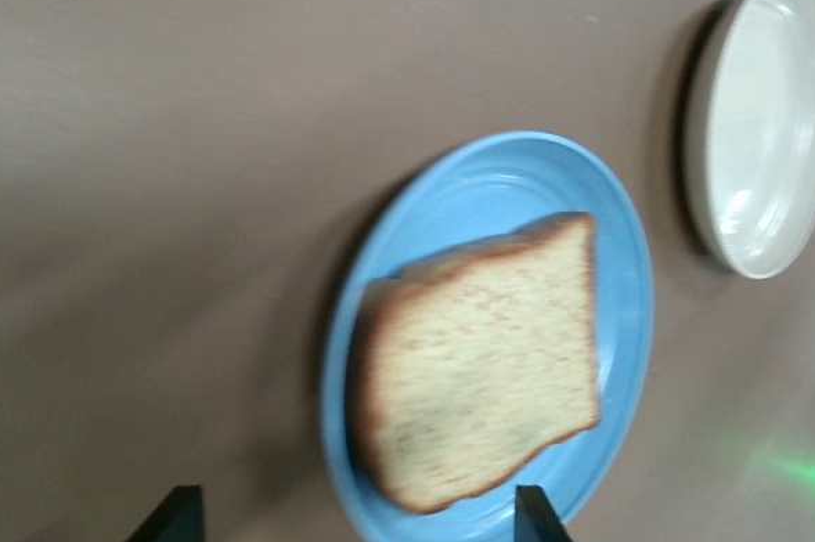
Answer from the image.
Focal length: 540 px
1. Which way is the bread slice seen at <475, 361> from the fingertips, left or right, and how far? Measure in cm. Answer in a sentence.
To be in line with the bread slice seen at <475, 361>, the fingertips should slide 4.3 cm right.
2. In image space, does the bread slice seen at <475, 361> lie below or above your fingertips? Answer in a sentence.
The bread slice seen at <475, 361> appears above the fingertips in the image.
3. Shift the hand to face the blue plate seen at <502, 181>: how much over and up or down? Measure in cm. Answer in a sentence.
The planar move that aligns the end effector with the blue plate seen at <502, 181> is 5.9 cm right and 10.6 cm up.
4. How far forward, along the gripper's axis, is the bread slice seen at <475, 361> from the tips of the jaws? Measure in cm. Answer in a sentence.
Only counting the approach direction, the bread slice seen at <475, 361> is forward of the fingertip plane by 5.8 cm.
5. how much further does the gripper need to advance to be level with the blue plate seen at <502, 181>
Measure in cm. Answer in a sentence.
Depth-wise, along the approach, the blue plate seen at <502, 181> lies in front of the fingers by 8.5 cm.
